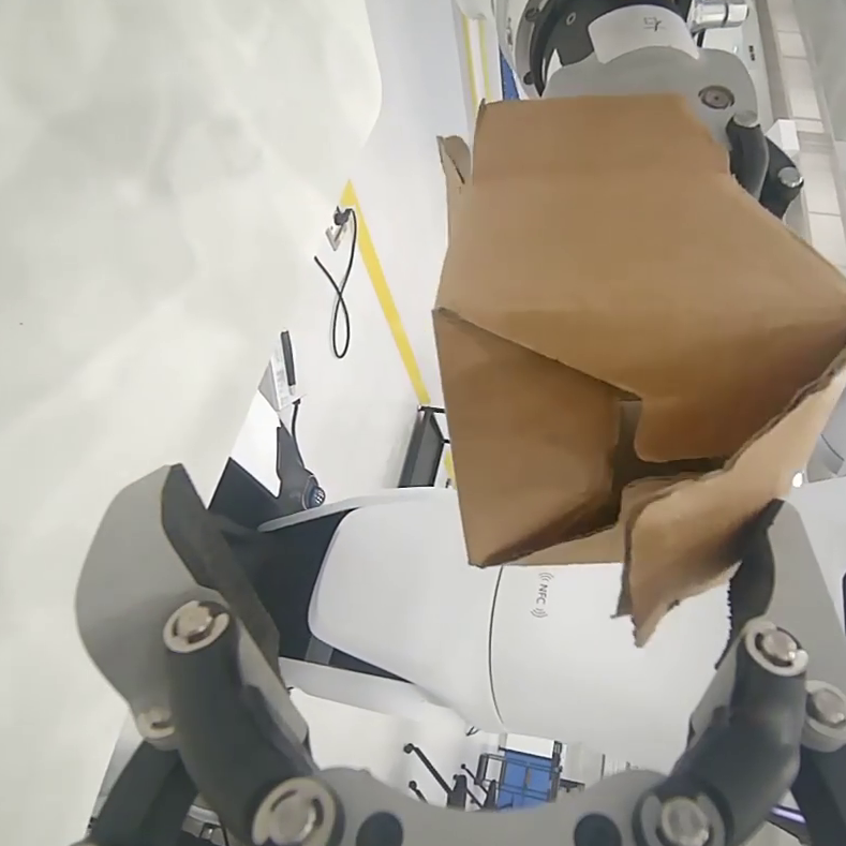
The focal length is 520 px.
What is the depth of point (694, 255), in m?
0.100
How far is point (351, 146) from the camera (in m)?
0.487
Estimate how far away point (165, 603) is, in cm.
7.8
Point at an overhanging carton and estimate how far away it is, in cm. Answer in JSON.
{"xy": [647, 349], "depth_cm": 9.1}
